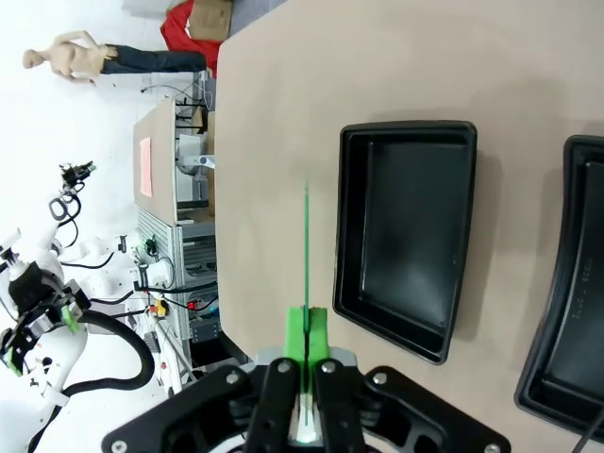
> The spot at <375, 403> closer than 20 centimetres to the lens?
yes
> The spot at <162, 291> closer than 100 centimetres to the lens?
no
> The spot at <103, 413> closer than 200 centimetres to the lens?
no
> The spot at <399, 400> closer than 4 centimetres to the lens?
no
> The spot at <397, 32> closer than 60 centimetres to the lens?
yes
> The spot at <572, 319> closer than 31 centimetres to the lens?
yes
